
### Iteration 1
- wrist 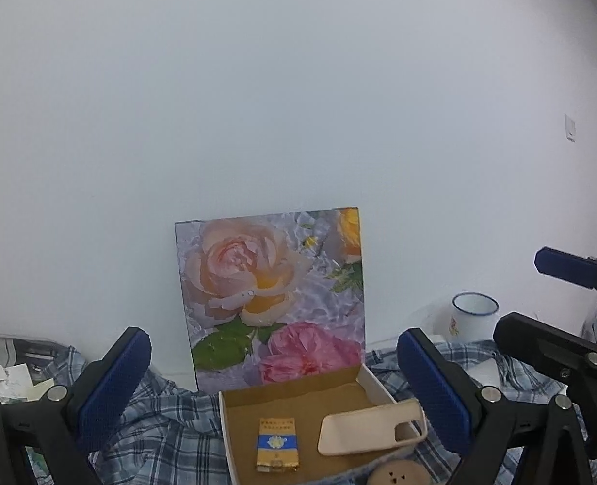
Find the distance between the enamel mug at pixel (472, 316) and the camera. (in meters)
0.493 m from the camera.

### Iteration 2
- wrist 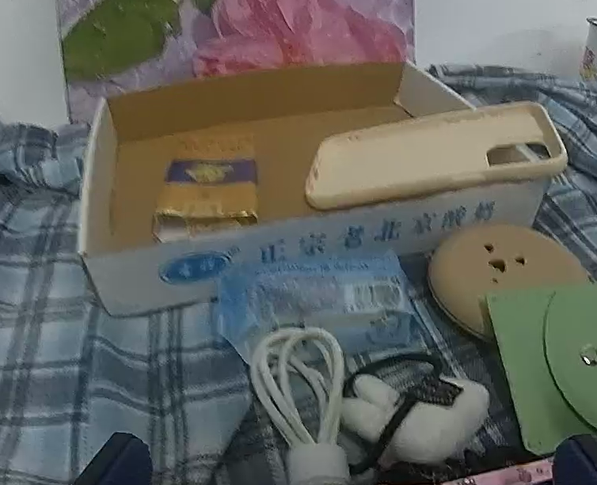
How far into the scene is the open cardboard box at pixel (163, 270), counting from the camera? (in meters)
0.202 m from the camera.

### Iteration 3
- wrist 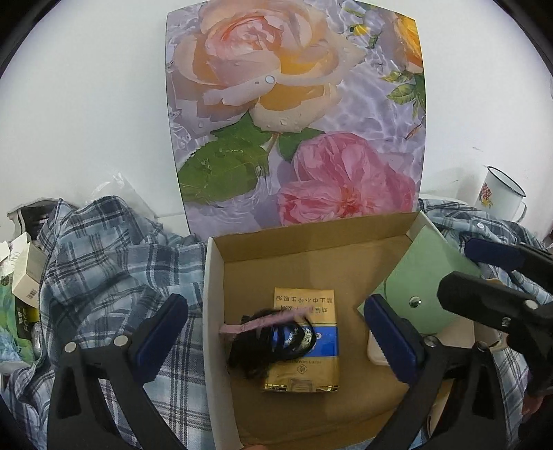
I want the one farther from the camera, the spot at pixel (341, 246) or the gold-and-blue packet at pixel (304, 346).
The spot at pixel (341, 246) is the more distant one.
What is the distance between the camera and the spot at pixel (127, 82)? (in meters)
It's about 0.162 m away.

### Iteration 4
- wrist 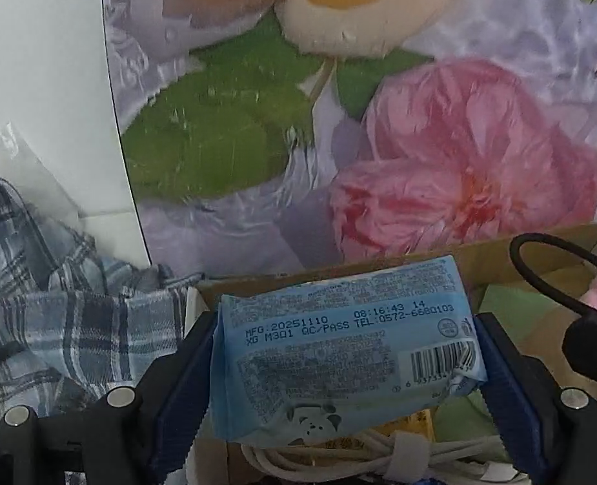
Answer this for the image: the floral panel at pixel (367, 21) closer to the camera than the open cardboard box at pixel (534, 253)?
yes
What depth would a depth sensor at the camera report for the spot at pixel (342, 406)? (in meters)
0.094 m or so.
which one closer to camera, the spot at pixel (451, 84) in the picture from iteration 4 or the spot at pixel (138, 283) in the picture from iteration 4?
The spot at pixel (451, 84) in the picture from iteration 4 is nearer.
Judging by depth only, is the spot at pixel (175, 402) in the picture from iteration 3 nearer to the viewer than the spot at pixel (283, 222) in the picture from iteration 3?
yes
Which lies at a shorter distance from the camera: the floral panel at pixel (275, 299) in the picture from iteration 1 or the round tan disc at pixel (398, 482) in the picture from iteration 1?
Looks like the round tan disc.
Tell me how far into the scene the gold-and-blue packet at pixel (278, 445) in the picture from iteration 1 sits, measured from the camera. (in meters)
The camera is 0.325 m from the gold-and-blue packet at pixel (278, 445) in the picture from iteration 1.
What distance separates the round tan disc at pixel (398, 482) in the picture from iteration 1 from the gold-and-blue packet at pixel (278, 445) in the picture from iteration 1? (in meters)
It comes to 0.164 m.
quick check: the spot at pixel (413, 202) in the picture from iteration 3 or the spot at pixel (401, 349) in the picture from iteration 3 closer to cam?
The spot at pixel (401, 349) in the picture from iteration 3.
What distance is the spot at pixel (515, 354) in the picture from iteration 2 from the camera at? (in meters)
That's 0.172 m.
